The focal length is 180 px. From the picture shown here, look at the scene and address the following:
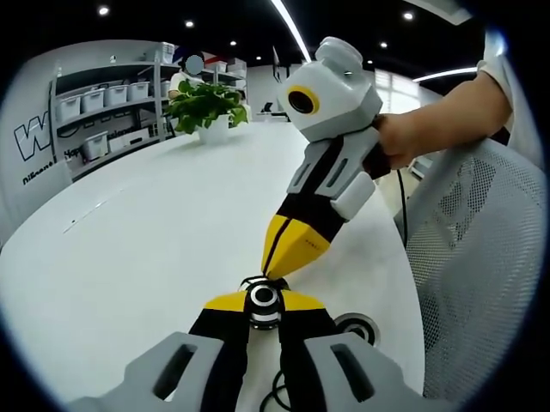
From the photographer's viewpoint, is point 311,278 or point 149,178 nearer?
point 311,278

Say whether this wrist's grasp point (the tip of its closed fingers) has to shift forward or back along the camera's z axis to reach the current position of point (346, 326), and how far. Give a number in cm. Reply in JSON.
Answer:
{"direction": "back", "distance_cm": 1.9}

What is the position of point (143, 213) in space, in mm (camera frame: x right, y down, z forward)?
(-216, 8, 251)

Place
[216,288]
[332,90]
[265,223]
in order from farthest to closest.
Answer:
[265,223], [216,288], [332,90]

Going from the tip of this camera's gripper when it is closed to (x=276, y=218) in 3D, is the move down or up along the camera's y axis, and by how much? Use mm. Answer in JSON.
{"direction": "up", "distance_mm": 51}

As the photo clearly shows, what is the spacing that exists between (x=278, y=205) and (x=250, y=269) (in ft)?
0.413

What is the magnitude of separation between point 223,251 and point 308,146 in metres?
0.143

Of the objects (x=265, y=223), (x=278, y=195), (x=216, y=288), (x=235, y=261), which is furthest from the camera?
(x=278, y=195)

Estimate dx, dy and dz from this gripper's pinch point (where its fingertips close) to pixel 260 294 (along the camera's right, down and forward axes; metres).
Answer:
(-0.012, 0.007, 0.012)

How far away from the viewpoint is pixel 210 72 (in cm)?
254.2

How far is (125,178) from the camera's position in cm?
41.6

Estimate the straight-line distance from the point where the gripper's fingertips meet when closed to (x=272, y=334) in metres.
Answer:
0.035

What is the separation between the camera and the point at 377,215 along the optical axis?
0.246 meters

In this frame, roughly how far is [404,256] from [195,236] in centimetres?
25.8

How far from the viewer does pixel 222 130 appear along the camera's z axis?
0.724 m

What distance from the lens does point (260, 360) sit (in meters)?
0.092

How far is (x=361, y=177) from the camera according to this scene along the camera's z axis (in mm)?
103

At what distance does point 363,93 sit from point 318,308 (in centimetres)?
14.1

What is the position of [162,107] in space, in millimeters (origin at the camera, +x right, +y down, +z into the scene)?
(-1746, -1630, 2207)

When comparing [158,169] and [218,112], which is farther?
[218,112]

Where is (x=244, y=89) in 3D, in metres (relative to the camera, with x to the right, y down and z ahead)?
(-0.699, -3.109, 3.968)

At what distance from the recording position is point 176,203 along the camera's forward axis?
0.279 metres

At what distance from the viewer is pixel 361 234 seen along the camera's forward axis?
0.209 m

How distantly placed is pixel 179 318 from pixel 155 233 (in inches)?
5.43

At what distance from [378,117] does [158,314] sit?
0.842 ft

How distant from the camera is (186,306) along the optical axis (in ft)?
0.414

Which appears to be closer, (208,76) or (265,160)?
(265,160)
